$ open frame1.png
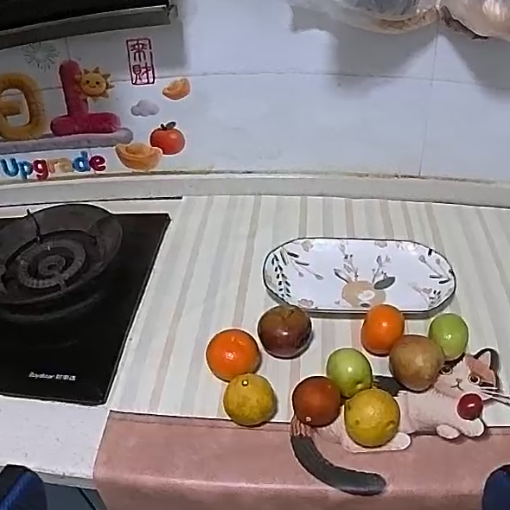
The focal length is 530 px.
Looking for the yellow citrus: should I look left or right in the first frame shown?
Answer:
right
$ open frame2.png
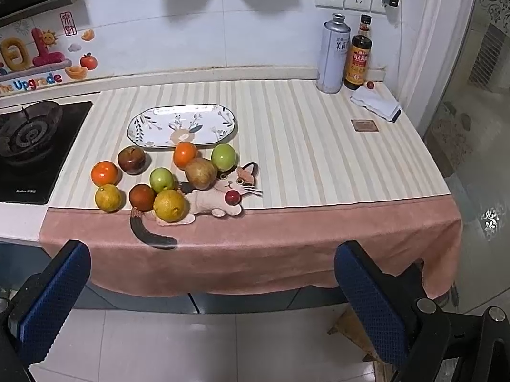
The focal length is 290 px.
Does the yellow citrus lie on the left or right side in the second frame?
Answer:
left
